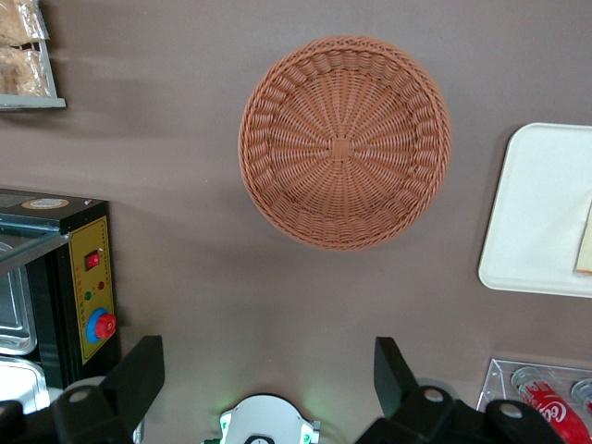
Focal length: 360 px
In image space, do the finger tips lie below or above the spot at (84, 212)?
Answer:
below
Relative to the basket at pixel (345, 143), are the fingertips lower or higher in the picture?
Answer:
lower
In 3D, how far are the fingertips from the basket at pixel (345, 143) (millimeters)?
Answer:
around 419 mm
